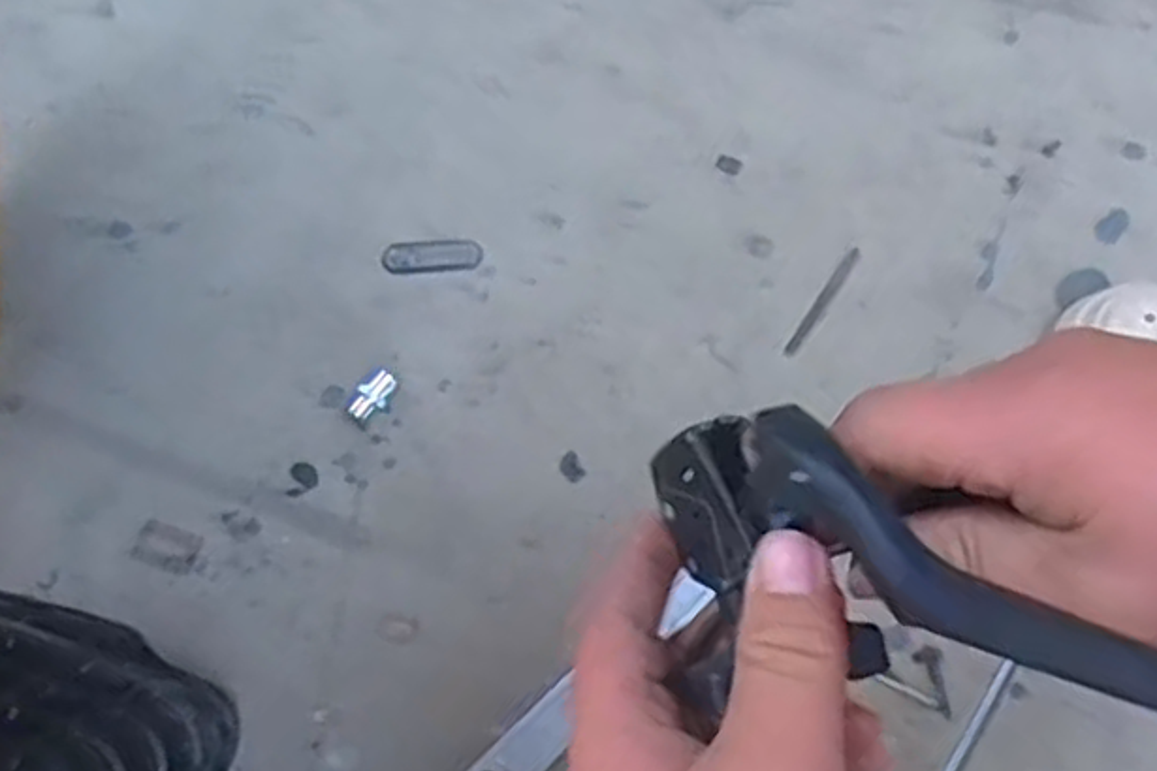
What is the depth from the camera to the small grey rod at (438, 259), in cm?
82.4
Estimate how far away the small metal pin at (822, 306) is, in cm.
81.5
